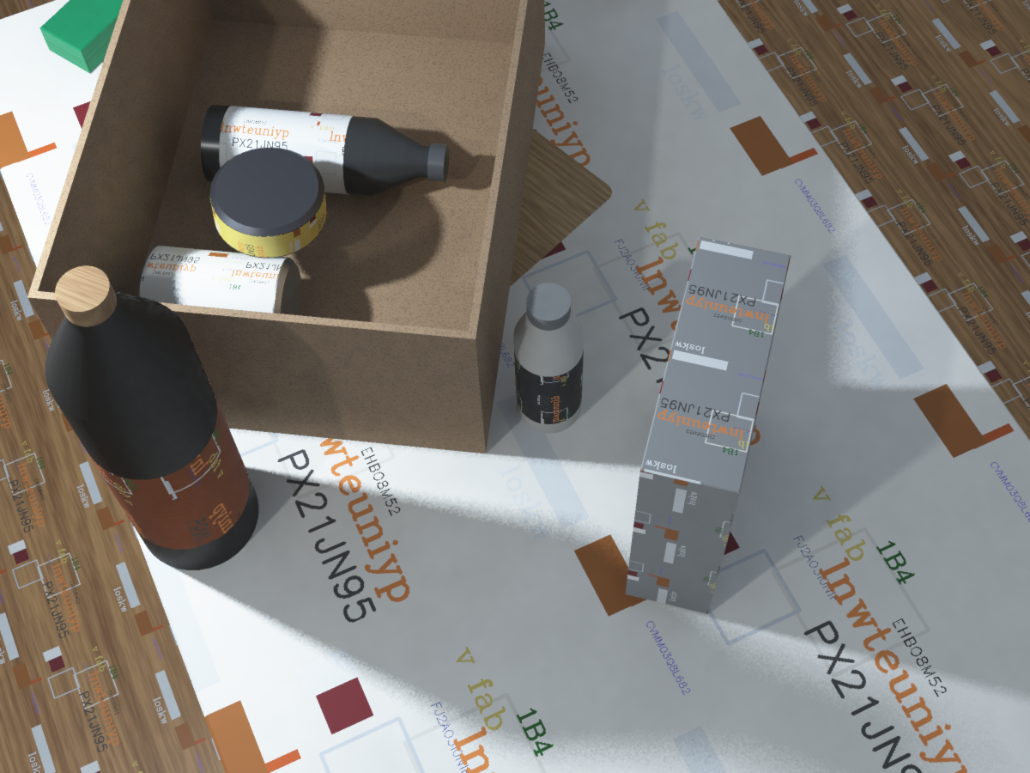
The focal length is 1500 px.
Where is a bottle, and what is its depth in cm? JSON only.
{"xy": [150, 422], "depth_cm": 88.6}
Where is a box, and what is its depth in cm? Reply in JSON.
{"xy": [704, 423], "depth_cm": 89.6}
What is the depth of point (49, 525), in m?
2.015
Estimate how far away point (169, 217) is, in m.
1.224
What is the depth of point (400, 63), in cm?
129.7
